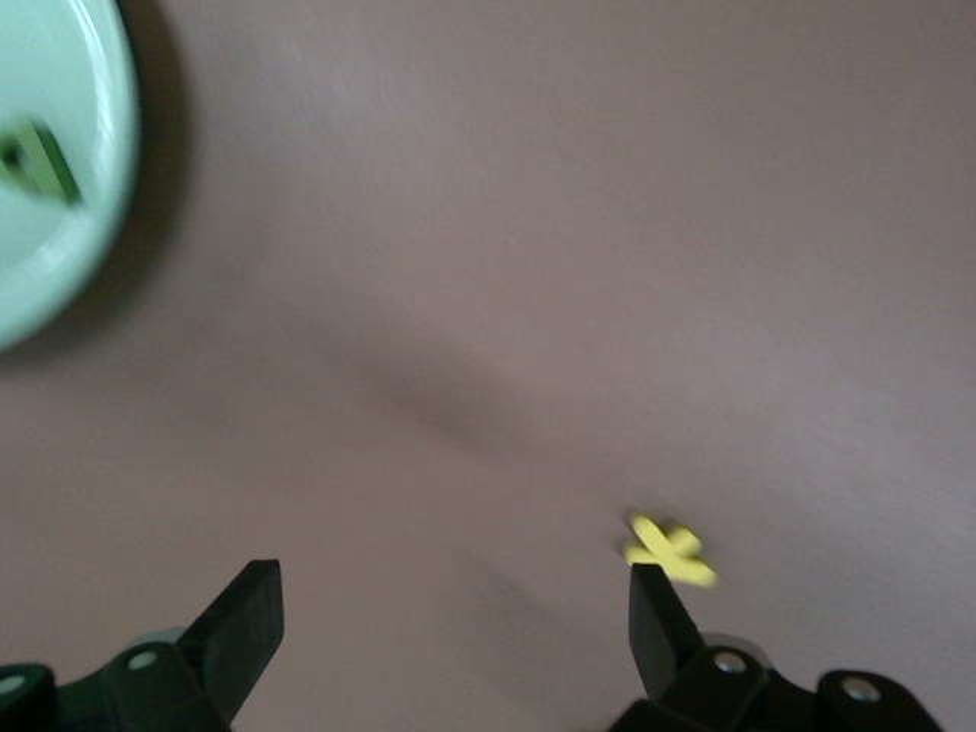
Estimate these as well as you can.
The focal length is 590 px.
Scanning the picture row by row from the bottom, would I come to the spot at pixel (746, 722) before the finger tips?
Yes
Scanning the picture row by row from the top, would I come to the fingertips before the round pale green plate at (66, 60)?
No
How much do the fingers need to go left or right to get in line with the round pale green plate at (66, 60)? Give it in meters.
Left: 0.152 m
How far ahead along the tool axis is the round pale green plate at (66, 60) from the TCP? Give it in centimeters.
7.5 cm
